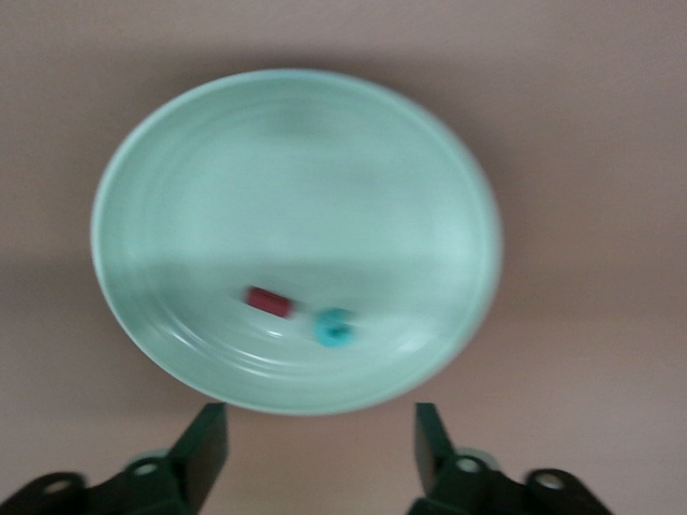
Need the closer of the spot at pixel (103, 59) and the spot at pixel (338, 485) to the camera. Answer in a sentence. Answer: Of the spot at pixel (103, 59) and the spot at pixel (338, 485), nearest the camera position is the spot at pixel (103, 59).
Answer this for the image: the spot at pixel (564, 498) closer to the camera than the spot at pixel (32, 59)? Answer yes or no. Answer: yes
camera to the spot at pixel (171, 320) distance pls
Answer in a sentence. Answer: The spot at pixel (171, 320) appears at a camera distance of 24.1 centimetres.
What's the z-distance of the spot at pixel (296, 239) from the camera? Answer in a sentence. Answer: The range from the camera to the spot at pixel (296, 239) is 22.8 centimetres.
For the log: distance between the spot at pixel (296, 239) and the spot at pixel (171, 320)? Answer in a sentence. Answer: The real-world distance between the spot at pixel (296, 239) and the spot at pixel (171, 320) is approximately 8.9 centimetres.
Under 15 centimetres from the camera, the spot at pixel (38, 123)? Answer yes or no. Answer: no
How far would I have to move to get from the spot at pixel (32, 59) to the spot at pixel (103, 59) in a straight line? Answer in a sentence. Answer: The spot at pixel (32, 59) and the spot at pixel (103, 59) are 3.0 centimetres apart.
